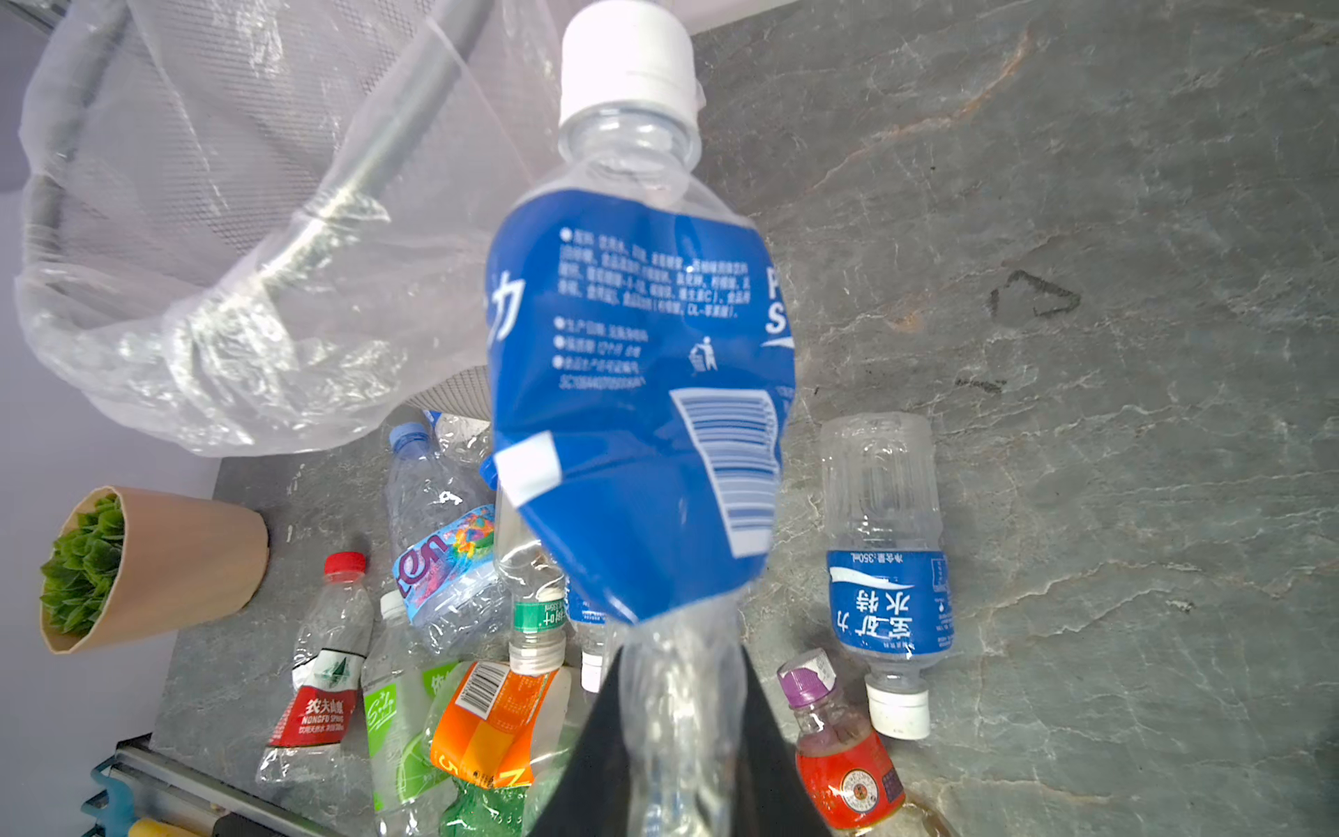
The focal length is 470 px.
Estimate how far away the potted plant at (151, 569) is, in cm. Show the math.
Physical size ≈ 13.1 cm
Opposite edges: (134, 489), (165, 631)
Size in the image = √((165 − 134)² + (631 − 489)²) = 145 px
Depth = focal length × physical size ÷ size in the image = 470 × 13.1 ÷ 145 = 42.5 cm
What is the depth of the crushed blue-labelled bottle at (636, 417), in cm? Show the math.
Physical size ≈ 5.0 cm
Opposite edges: (494, 422), (787, 412)
Size in the image = √((787 − 494)² + (422 − 412)²) = 293 px
Depth = focal length × physical size ÷ size in the image = 470 × 5.0 ÷ 293 = 8.0 cm
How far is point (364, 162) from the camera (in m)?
0.120
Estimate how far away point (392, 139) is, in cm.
12.1
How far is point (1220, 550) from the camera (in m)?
0.250
